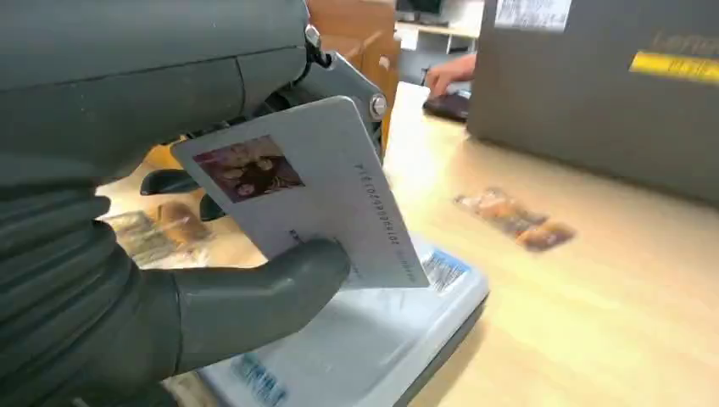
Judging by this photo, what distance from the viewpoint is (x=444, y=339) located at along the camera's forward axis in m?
0.159

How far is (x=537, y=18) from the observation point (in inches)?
14.18

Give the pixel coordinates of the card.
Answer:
(314, 195)

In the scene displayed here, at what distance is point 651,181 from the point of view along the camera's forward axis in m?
0.359

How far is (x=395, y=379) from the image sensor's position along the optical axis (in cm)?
13.8

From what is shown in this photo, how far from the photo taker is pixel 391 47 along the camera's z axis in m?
0.328
